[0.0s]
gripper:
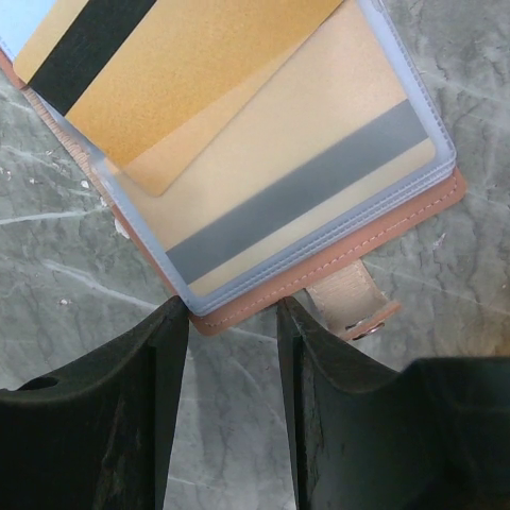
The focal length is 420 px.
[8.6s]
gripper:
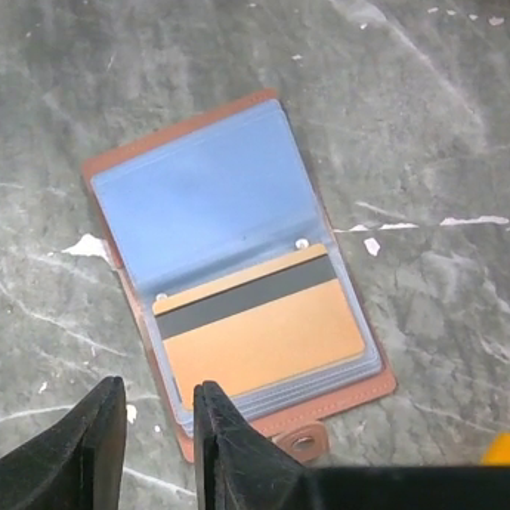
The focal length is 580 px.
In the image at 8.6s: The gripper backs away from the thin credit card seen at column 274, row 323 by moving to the left.
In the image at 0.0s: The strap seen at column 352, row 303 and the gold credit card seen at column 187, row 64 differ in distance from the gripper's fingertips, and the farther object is the gold credit card.
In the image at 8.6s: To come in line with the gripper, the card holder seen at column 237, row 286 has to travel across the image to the left.
